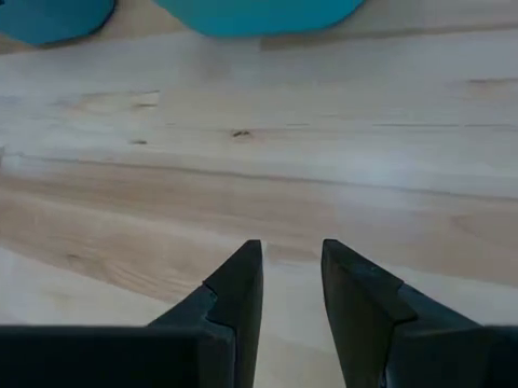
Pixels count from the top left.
- The teal bin near (41, 22): nearer than 500 mm to the end effector's fingertips? Return a boolean.
= True
